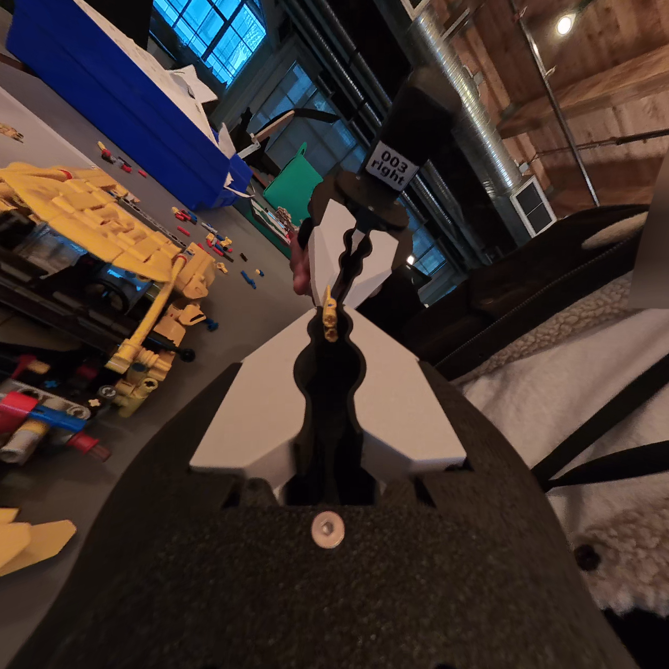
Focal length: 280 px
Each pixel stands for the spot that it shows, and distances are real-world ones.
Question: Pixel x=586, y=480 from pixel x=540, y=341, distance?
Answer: Looks like 0.115 meters.

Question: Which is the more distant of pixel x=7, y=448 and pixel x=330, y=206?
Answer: Pixel x=330, y=206 lies farther out.

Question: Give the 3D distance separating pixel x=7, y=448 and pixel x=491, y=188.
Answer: About 4.520 meters apart.

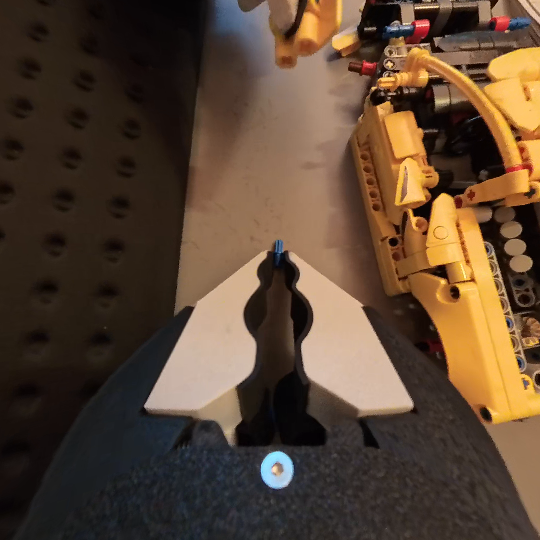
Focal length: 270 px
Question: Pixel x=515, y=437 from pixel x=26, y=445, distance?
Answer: Looks like 0.235 meters.

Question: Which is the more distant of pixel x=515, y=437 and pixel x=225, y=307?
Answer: Pixel x=515, y=437 lies farther out.

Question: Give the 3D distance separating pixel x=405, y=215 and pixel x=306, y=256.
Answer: About 0.055 meters apart.

